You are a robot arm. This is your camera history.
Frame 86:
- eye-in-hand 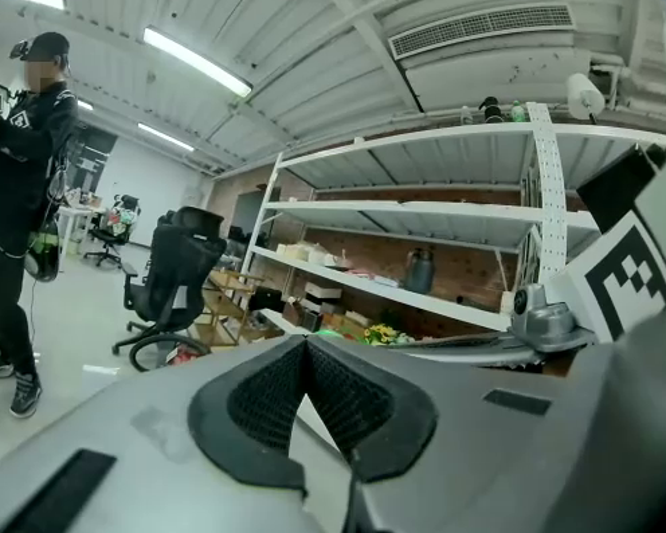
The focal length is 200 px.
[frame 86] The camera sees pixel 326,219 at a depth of 171 cm.
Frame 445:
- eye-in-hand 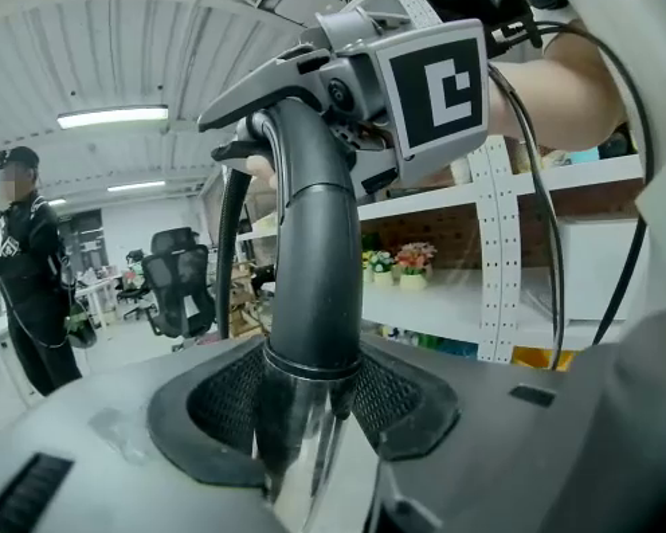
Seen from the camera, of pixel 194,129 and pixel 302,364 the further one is pixel 194,129.
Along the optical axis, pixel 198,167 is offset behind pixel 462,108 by 370 cm.
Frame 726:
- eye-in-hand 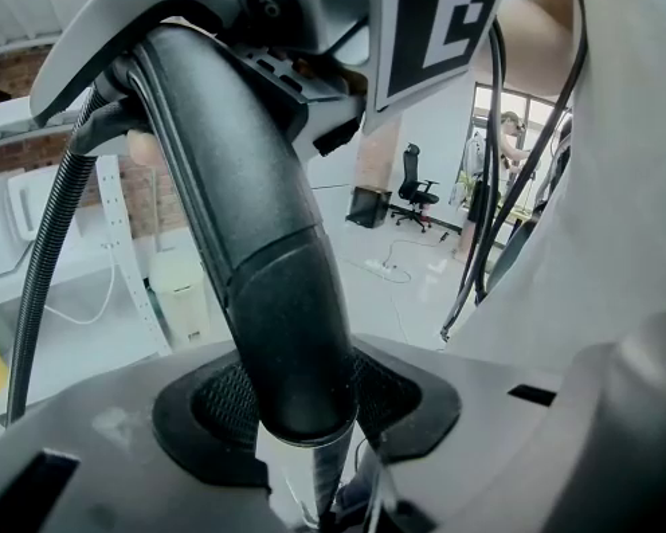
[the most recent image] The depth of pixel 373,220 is 250 cm.
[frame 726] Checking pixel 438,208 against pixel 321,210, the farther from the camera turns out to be pixel 438,208.
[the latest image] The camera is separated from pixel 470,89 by 230 cm.
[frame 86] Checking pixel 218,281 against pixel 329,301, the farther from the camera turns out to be pixel 329,301.
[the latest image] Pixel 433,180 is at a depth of 313 cm.
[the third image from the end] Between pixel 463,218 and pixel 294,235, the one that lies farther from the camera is pixel 294,235.
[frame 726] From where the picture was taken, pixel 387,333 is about 119 cm away.
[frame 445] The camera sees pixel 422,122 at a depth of 8 cm.
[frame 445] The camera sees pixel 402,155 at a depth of 9 cm.
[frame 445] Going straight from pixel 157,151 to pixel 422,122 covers 442 cm.
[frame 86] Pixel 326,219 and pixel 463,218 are 108 cm apart.
